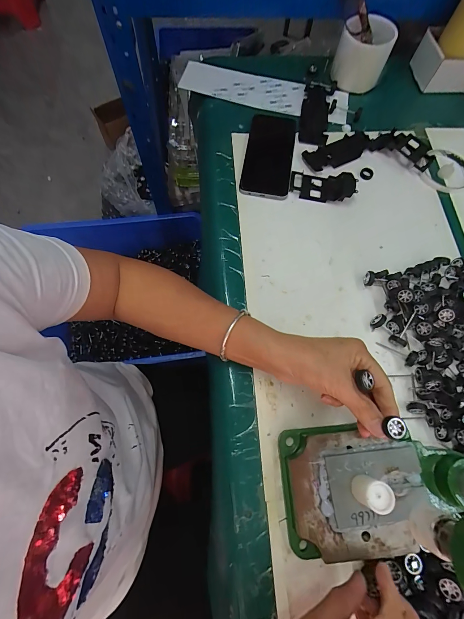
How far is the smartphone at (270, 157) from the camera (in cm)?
46.1
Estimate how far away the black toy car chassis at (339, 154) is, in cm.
47.0
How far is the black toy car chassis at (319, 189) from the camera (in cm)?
43.9
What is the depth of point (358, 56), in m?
0.456
